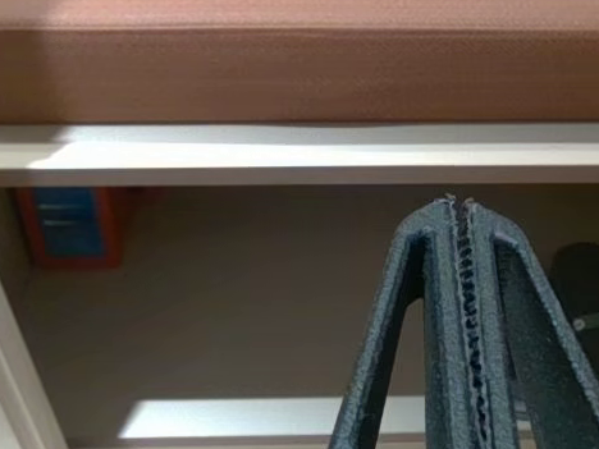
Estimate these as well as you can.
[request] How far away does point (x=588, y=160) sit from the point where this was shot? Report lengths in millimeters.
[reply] That's 642 mm.
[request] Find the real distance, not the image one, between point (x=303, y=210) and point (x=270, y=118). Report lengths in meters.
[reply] That's roughly 0.465 m.
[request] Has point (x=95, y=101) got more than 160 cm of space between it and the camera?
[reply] Nope
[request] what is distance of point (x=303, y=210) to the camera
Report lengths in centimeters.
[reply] Point (x=303, y=210) sits about 114.4 cm away.
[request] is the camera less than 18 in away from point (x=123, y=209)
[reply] Nope
